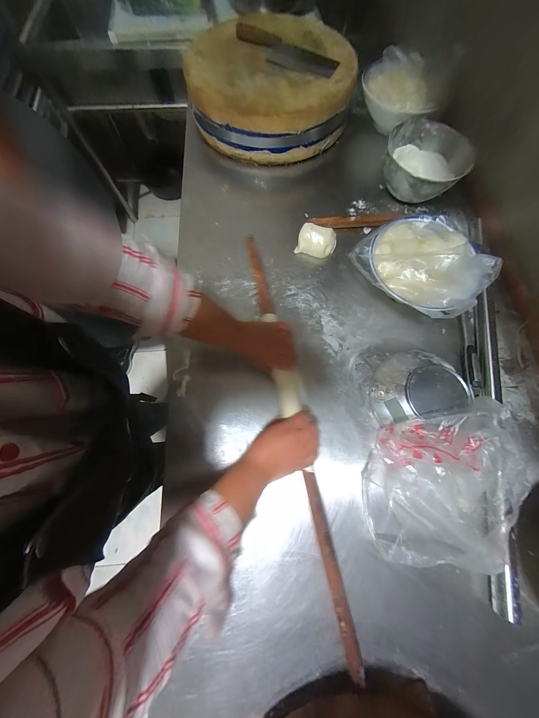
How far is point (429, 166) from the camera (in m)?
0.549
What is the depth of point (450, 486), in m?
0.345
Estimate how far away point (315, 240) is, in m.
0.538
